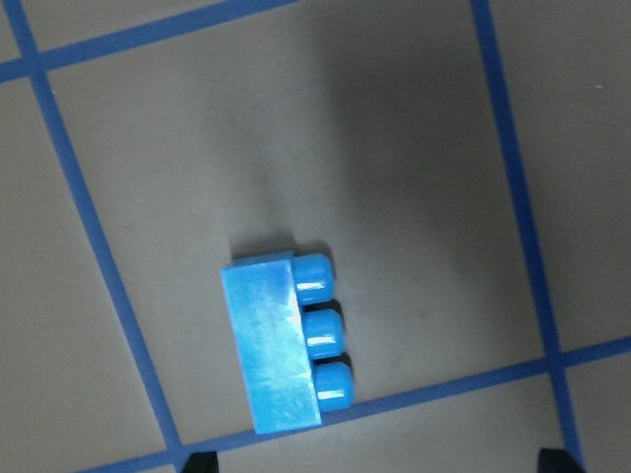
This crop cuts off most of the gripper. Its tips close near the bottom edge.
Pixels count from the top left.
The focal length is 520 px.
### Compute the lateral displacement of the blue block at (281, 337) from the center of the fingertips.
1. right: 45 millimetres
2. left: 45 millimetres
2

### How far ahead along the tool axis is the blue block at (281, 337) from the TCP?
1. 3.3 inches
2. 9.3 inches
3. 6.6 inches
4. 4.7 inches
4

